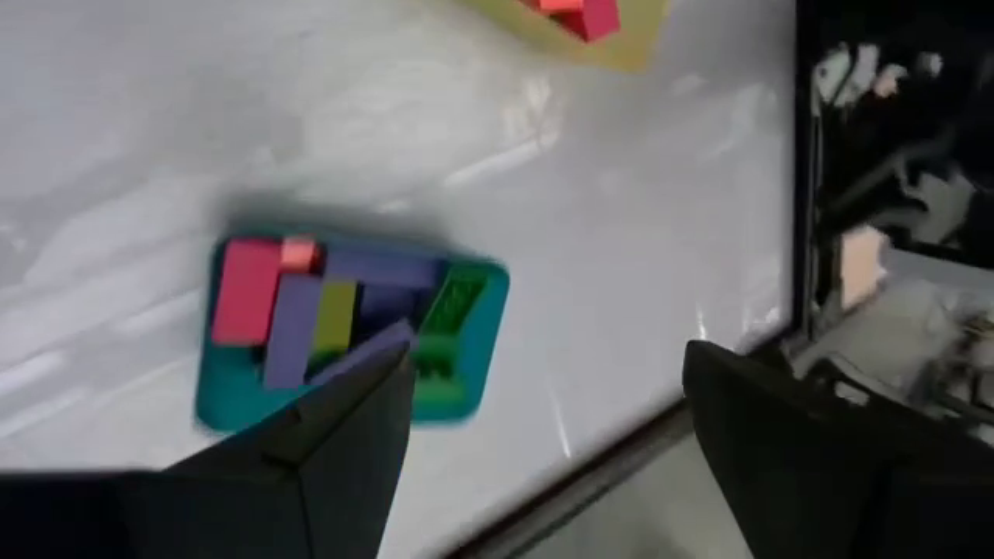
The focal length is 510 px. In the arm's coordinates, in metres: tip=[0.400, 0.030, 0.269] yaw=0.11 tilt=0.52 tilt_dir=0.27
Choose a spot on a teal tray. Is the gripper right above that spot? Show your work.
Teal tray: pixel (483, 317)
Spot straight below the gripper: (306, 209)
Offset right in the picture ≈ 0.106 m
Offset up in the picture ≈ -0.080 m
Picture right, in the arm's axes = (cos(yaw), sin(yaw)) = (cos(0.11), sin(0.11)) = (0.994, 0.110)
Picture up, in the arm's axes = (-sin(yaw), cos(yaw)) = (-0.110, 0.994)
Move = offset right × picture right + offset up × picture up = 0.106 × (0.994, 0.110) + (-0.080) × (-0.110, 0.994) = (0.114, -0.068) m
Target = tip + move = (0.400, 0.030) + (0.114, -0.068) = (0.514, -0.038) m
Length of the move = √(0.114² + (-0.068)²) = 0.133 m
Lined up (within 0.02 m)? 0.133 ≥ 0.02, so no
